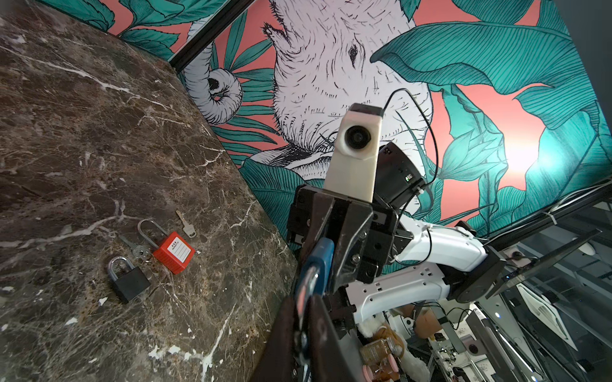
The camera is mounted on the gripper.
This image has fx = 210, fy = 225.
Compared with panning left, does panning the camera right carry less or more chance of the black padlock at (132,283) blocking the middle of the view?
Less.
With +z pointing forward from the camera, does the key at (188,227) have the lesser z coordinate compared with the black padlock at (132,283)?
No.
Flicking between left and right images of a stereo camera here, which would appear to jump more: the black padlock at (132,283) or the key at (188,227)?
The black padlock.
From the camera's view, which way, right or left, would the key at (188,227) need to slide to meet the gripper?
Right.
